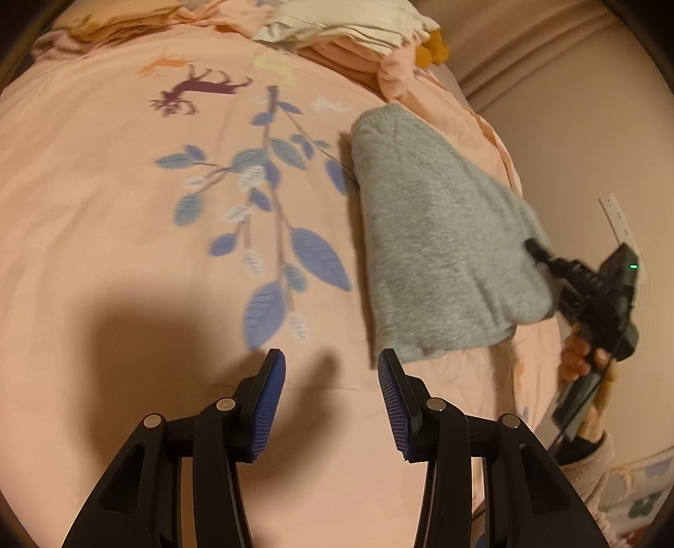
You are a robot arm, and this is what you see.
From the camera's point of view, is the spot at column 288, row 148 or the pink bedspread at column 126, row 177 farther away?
spot at column 288, row 148

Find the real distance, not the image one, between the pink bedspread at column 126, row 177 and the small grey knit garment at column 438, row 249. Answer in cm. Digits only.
22.6

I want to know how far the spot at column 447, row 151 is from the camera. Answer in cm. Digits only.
22.6

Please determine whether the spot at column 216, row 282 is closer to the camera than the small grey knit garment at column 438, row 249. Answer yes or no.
yes

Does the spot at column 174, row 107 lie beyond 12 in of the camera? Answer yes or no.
no

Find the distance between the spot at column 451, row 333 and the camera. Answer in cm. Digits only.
16.9

